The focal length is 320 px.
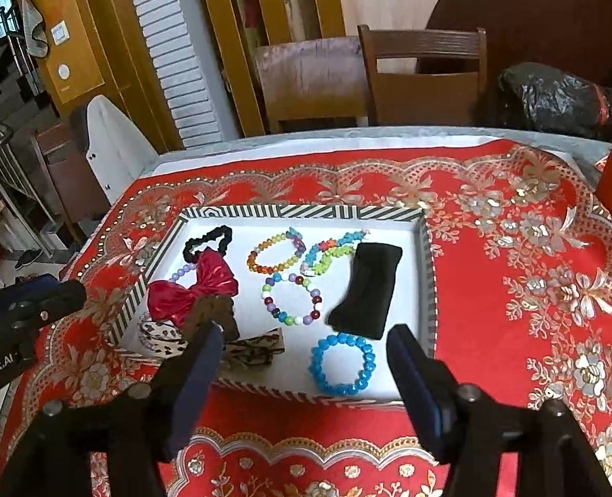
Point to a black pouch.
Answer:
[366, 289]

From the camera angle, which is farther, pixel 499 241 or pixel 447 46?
pixel 447 46

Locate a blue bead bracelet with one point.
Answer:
(342, 364)

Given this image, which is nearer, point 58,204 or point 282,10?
point 282,10

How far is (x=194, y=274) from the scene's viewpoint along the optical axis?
38.6 cm

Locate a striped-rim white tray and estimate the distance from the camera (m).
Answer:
[425,265], 0.324 m

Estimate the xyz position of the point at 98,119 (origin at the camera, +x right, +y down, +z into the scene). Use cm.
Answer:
(-64.4, -40.2, 77.6)

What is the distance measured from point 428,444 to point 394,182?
1.406ft

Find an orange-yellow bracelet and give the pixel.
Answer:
(274, 250)

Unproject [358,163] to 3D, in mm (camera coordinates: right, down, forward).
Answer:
(86, -139, 507)

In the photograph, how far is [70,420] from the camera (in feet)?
0.199

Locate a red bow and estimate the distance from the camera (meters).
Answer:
(193, 291), 0.342 meters

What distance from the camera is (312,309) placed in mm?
326

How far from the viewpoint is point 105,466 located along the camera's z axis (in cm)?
21.9

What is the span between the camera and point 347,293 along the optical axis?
0.333 m

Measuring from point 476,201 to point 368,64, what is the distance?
595 millimetres

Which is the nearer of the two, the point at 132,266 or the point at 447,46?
the point at 132,266

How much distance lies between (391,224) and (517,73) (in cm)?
64.9

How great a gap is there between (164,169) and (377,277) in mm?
529

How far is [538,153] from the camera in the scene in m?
0.401

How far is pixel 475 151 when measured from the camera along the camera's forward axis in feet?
1.606

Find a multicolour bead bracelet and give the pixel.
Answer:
(292,299)

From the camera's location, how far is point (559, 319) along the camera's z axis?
257mm
